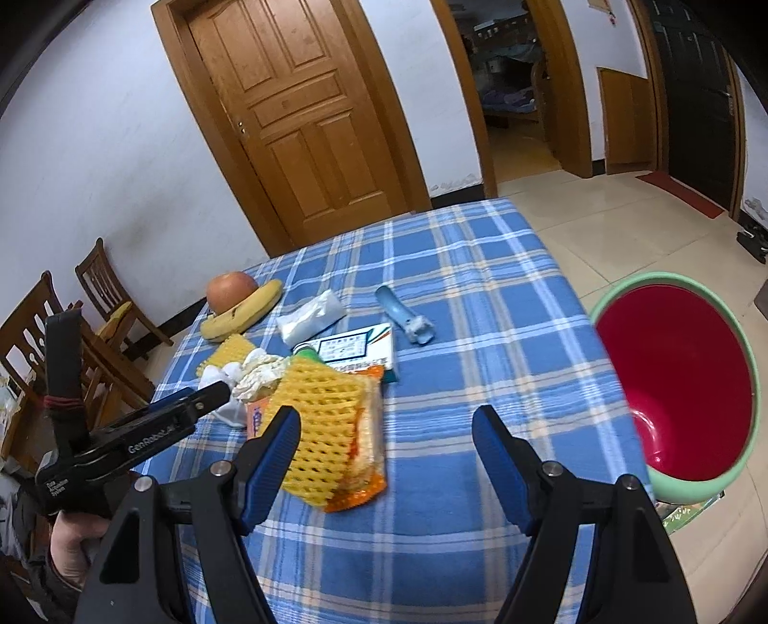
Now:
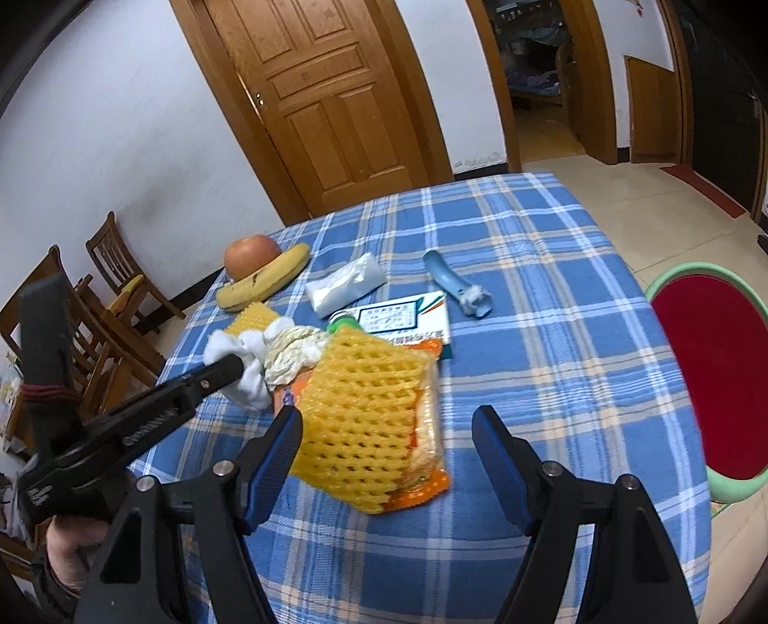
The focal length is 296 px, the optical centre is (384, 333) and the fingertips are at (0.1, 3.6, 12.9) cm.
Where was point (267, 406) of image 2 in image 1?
[245, 424]
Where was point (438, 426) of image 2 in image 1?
[377, 438]
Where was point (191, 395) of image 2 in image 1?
[190, 413]
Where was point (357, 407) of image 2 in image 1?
[306, 421]
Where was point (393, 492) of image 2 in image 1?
[336, 491]
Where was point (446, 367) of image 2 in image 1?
[391, 389]
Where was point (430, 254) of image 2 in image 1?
[382, 289]
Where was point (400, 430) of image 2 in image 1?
[341, 440]
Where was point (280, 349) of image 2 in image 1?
[246, 372]
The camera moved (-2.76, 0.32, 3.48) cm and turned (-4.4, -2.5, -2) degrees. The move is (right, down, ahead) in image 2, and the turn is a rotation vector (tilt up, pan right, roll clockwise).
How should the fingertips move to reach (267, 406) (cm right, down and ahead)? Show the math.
In image 1: (245, 424)
Lens distortion: too large to triangulate
Depth ~ 21.2 cm
Right of the camera ~ -9.1 cm
Down from the camera ~ 5.7 cm
From the fingertips = (right, down, depth) - fingertips = (-9.1, 5.7, 21.2) - (0.1, 3.6, 12.9) = (-9.2, 2.1, 8.3) cm
Between the fingers? no
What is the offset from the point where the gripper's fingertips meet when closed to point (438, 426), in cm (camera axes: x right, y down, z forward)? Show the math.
In image 1: (377, 438)
Lens distortion: small
Without the rotation = (377, 438) rotated by (4.4, 2.5, 2) degrees = (387, 413)
Shift in x = 387 - 438 = -51 px
Pixels from centre = 387 - 384 = 3 px
Depth = (focal length * move right - pixels from centre * move ahead) / shift = (296 * (-2.76) - 3 * 3.48) / (-51) = (-816.96 - 10.44) / (-51) = -827.4 / (-51) = 16.2 cm
Right of the camera ~ 3.0 cm
Down from the camera ~ 5.3 cm
From the fingertips = (right, down, depth) - fingertips = (3.0, 5.3, 16.2) - (0.1, 3.6, 12.9) = (2.9, 1.7, 3.3) cm
Between the fingers? no
